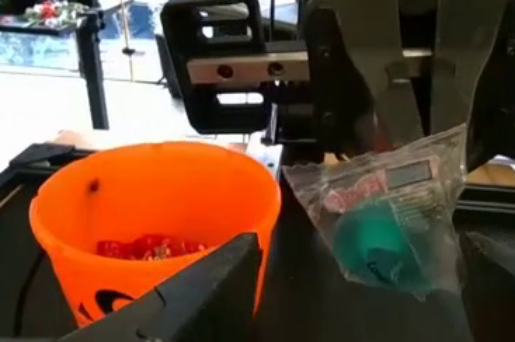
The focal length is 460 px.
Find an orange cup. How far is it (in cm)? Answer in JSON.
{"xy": [187, 191], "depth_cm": 41.7}
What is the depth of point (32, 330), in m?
0.384
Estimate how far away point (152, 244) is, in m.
0.424
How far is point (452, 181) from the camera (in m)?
0.108
